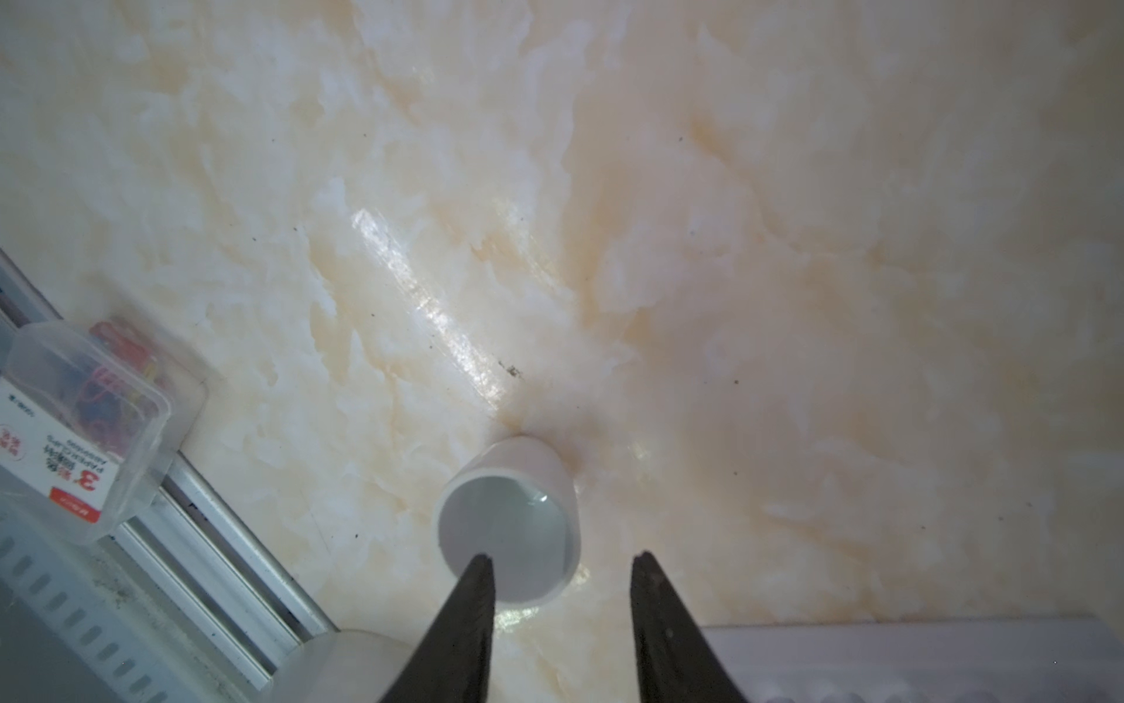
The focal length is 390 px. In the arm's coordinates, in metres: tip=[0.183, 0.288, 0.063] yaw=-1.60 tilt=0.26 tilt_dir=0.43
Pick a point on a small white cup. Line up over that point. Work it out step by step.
Small white cup: at (517, 535)
Spot straight below the gripper: (572, 458)
Error right in the image ≈ -0.017 m
Error up in the image ≈ -0.014 m
Image right, in the arm's axes = (cos(yaw), sin(yaw)) = (cos(-1.60), sin(-1.60)) = (-0.029, -1.000)
Image up, in the arm's axes = (-sin(yaw), cos(yaw)) = (1.000, -0.029)
Move = error right · image right + error up · image up = -0.017 · (-0.029, -1.000) + (-0.014) · (1.000, -0.029) = (-0.014, 0.017) m
Goal = tip + move = (0.183, 0.288) + (-0.014, 0.017) = (0.169, 0.305) m
Distance to move = √((-0.014)² + 0.017²) = 0.022 m
Lined up before moving (within 0.02 m)? 0.022 ≥ 0.02, so no
